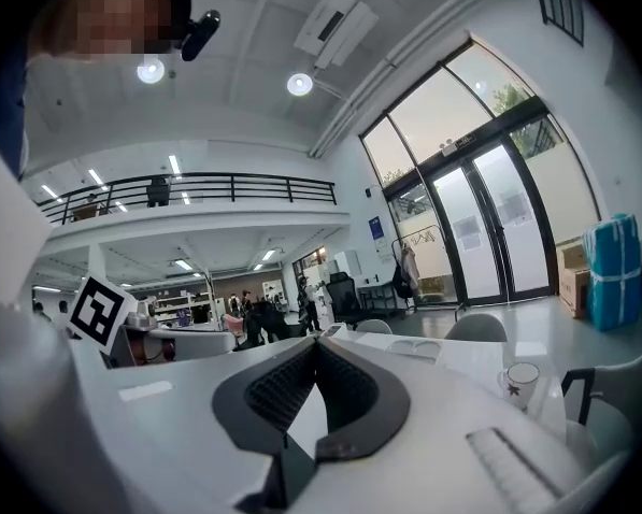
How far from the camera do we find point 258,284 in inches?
223.67

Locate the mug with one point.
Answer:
(523, 377)

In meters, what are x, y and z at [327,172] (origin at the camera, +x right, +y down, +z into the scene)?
(0.186, -2.370, 4.251)

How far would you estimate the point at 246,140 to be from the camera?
3.15 meters

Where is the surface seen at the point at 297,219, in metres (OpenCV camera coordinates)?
(-0.472, -0.744, 3.173)

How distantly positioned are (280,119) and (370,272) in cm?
464.6

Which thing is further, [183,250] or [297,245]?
[297,245]

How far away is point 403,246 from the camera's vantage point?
283.1cm

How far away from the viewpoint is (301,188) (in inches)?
145.11

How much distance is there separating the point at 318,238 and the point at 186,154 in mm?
4169

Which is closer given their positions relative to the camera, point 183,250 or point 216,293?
point 183,250

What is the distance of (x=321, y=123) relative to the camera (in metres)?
3.93

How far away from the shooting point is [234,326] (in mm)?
4339

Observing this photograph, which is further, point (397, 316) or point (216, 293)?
point (216, 293)

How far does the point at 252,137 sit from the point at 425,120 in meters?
3.75

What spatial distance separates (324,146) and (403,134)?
6.923 feet

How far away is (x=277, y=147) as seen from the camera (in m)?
3.71

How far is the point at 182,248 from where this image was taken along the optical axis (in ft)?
9.90
